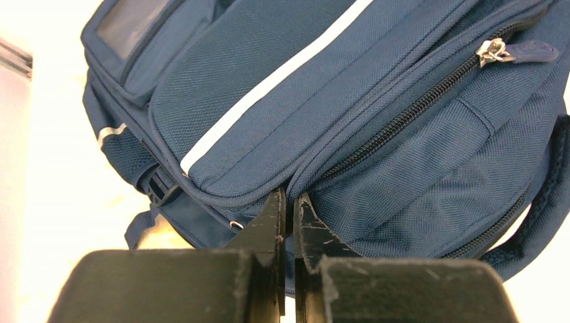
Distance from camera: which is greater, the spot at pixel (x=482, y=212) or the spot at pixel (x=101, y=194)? The spot at pixel (x=101, y=194)
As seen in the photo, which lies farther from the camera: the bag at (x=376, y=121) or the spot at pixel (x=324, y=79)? The spot at pixel (x=324, y=79)
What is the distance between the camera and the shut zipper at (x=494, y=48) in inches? 5.2 inches
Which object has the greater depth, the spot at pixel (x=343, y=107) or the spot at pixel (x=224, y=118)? The spot at pixel (x=224, y=118)
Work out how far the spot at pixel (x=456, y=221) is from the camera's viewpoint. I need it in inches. 5.4 inches
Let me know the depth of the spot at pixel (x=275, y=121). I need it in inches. 6.0 inches
